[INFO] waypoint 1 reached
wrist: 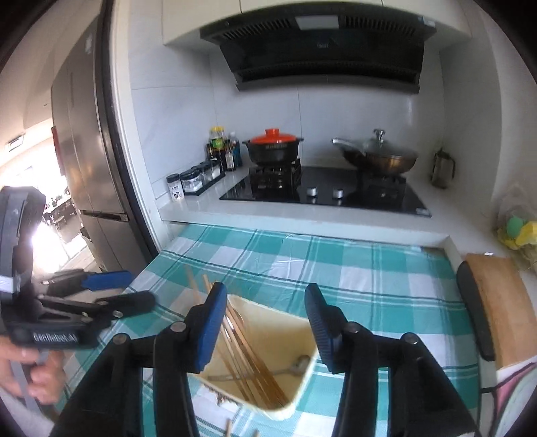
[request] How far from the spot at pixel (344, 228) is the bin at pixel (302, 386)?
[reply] As the crow flies, the bin at pixel (302, 386) to the spot at pixel (344, 228) is 451mm.
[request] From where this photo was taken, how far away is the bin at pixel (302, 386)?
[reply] The estimated depth of the bin at pixel (302, 386) from the camera is 169mm.
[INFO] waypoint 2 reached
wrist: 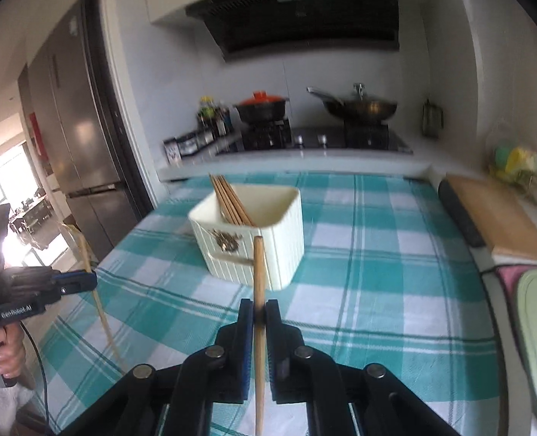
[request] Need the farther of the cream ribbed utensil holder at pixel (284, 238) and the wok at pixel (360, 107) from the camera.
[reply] Comparing the wok at pixel (360, 107) and the cream ribbed utensil holder at pixel (284, 238), the more distant object is the wok.
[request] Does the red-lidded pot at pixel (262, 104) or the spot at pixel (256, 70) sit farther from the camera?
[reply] As for the red-lidded pot at pixel (262, 104) and the spot at pixel (256, 70), the farther away is the spot at pixel (256, 70).
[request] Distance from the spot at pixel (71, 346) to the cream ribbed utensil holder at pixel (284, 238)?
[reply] From the cream ribbed utensil holder at pixel (284, 238) to the spot at pixel (71, 346) it is 457mm.
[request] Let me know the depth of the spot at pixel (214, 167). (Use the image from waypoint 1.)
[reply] In camera coordinates, the spot at pixel (214, 167) has a depth of 935mm.
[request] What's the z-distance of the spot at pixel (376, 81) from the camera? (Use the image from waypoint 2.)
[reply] Looking through the camera, the spot at pixel (376, 81) is about 957mm away.
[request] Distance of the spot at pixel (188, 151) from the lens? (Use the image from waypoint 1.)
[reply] The distance from the camera to the spot at pixel (188, 151) is 886mm.
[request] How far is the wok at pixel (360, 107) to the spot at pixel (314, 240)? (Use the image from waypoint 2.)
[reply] The 3D distance between the wok at pixel (360, 107) and the spot at pixel (314, 240) comes to 586mm.
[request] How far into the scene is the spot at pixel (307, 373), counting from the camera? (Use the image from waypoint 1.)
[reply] The photo places the spot at pixel (307, 373) at a depth of 183mm.
